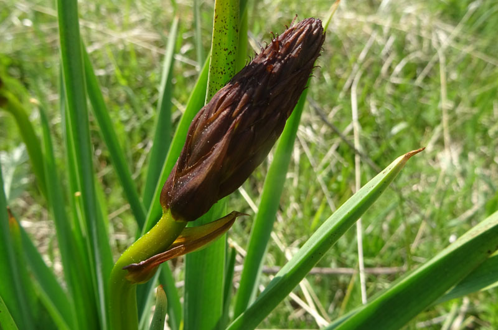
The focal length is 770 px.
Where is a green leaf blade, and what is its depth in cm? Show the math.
Pixel: (267, 211)
Edge pixels: (237, 315), (306, 89)
Apparent span = √((306 - 237)² + (315 - 89)²) = 236 px
True span ≈ 7.8 cm
Distance = focal length · true span / apparent span = 770 · 7.8 / 236 = 25.4 cm
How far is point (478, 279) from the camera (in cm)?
20.6
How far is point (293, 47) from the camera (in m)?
0.182
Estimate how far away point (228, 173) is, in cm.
18.3
